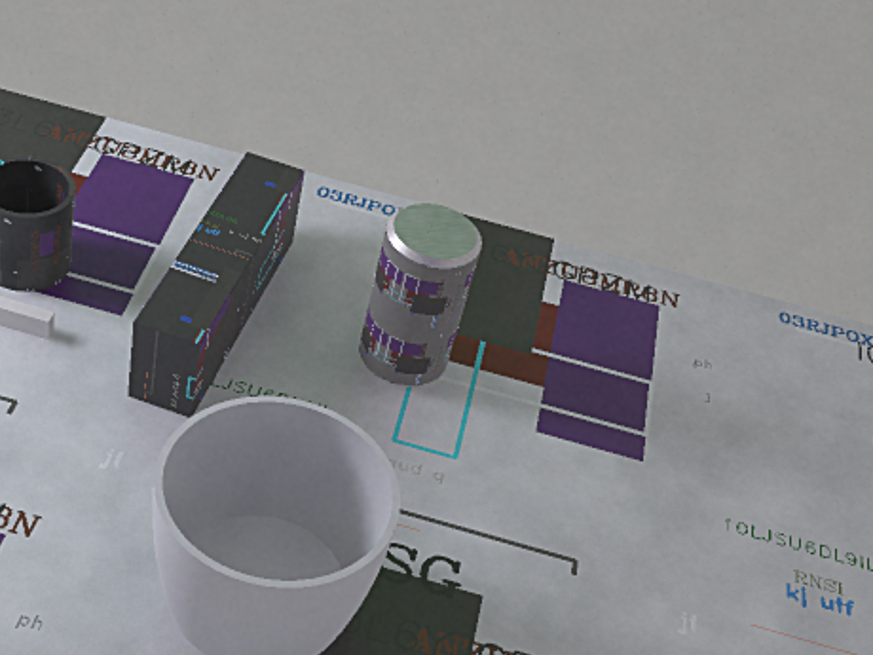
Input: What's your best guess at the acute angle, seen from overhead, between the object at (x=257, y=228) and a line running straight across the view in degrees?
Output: about 75°
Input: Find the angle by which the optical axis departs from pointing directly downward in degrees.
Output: about 48°
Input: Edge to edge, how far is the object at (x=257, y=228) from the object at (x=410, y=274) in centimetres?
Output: about 8.3 centimetres
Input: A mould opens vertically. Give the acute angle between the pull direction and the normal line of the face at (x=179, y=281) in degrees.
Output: about 0°
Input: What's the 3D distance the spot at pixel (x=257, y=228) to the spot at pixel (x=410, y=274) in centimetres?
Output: about 12.8 centimetres
